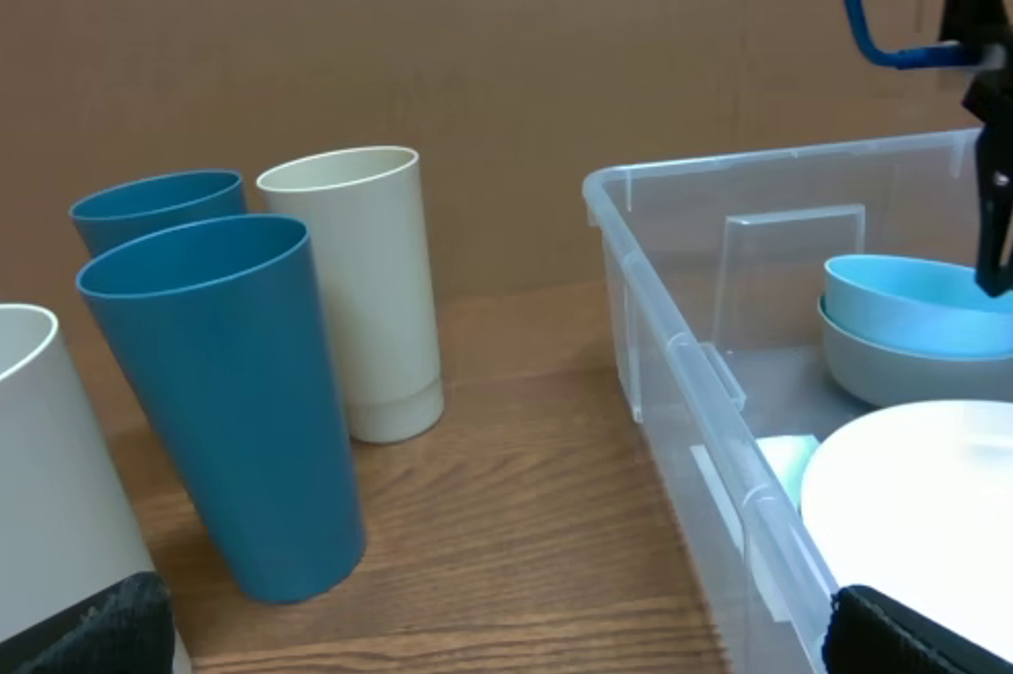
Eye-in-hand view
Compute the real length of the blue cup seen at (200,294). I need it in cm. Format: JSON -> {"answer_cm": 18}
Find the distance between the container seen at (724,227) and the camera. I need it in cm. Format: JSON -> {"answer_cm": 44}
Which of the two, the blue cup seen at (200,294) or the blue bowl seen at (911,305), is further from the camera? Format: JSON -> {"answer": "blue bowl"}
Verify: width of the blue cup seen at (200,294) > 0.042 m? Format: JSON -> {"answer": true}
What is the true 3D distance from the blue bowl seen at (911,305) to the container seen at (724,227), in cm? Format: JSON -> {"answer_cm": 13}
